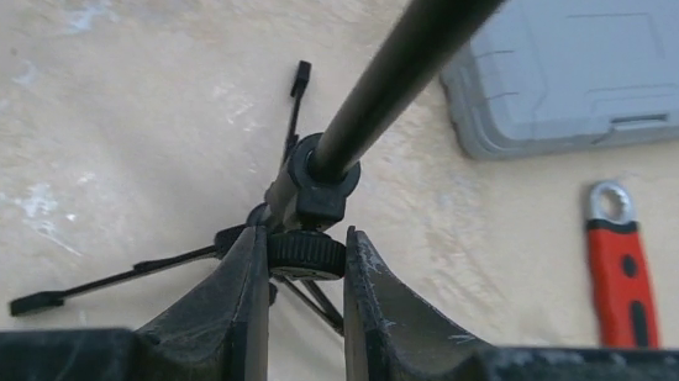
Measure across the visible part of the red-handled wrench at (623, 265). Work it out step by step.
Actual size ≈ 3.4 cm
Endpoints: (592, 271), (645, 262)
Size in the image = sqrt((645 - 592)^2 + (271 - 262)^2) = 54 px
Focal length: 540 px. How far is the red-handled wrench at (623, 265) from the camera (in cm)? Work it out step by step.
Distance from the camera = focal length * actual size / size in the image = 540 * 3.4 / 54 = 34.0 cm
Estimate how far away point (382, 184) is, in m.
0.314
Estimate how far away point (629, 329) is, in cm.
30.9
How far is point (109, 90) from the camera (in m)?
0.292
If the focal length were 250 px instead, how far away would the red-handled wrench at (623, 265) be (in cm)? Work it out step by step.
Distance from the camera = focal length * actual size / size in the image = 250 * 3.4 / 54 = 15.7 cm
